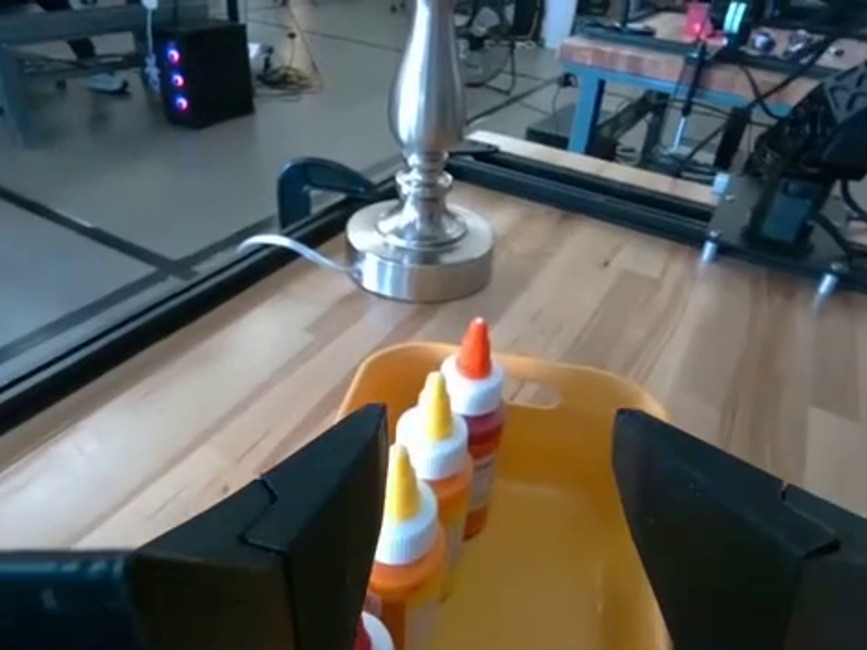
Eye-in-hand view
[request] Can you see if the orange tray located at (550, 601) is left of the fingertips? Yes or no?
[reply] No
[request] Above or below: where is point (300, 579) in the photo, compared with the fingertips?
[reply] Point (300, 579) appears below the fingertips in the photo.
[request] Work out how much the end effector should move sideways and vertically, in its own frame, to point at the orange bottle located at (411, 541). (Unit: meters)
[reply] Go 0.026 meters to the left and 0.074 meters down.
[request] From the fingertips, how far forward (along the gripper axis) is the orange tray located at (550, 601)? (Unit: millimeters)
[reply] Approximately 119 millimeters.
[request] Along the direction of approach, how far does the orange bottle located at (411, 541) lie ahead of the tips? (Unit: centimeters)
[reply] Approximately 6.2 centimeters.
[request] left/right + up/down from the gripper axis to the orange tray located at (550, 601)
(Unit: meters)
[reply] To line the gripper up with the orange tray located at (550, 601) in its own frame, it should move 0.032 meters to the right and 0.154 meters down.
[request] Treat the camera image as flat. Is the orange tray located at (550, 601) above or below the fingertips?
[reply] The orange tray located at (550, 601) appears below the fingertips in the camera image.
